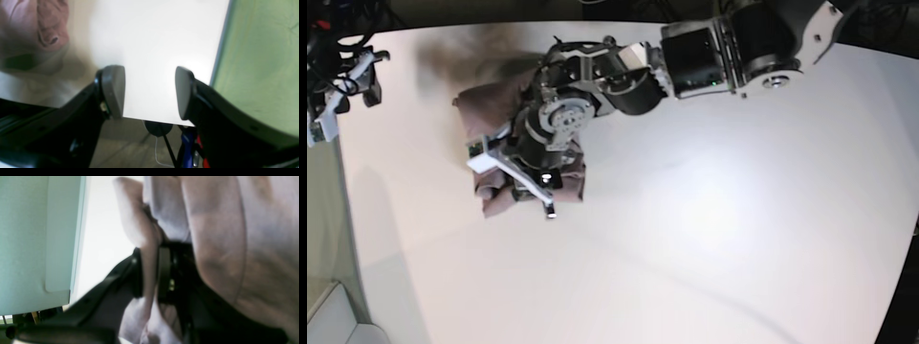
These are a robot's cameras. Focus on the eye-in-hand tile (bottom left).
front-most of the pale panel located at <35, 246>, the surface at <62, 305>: the pale panel located at <35, 246>
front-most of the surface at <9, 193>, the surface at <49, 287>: the surface at <9, 193>
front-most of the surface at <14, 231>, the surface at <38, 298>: the surface at <14, 231>
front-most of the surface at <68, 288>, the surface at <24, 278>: the surface at <24, 278>
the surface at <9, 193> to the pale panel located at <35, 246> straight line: 7.4 in
